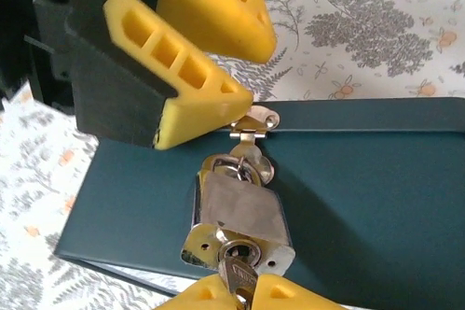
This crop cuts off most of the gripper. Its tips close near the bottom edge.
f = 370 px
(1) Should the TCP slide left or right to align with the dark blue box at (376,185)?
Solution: right
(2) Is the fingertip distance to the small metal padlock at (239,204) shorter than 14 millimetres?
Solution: no
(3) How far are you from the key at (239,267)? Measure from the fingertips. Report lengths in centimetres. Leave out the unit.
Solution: 0.8
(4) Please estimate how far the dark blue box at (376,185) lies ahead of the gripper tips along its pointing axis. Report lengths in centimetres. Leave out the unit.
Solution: 3.9
